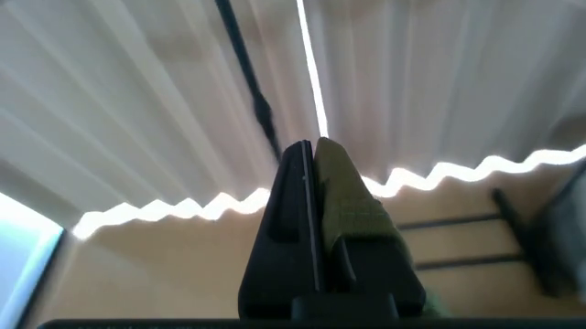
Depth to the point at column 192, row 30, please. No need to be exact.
709 millimetres

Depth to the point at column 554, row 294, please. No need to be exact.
918 millimetres

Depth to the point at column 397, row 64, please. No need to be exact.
768 millimetres

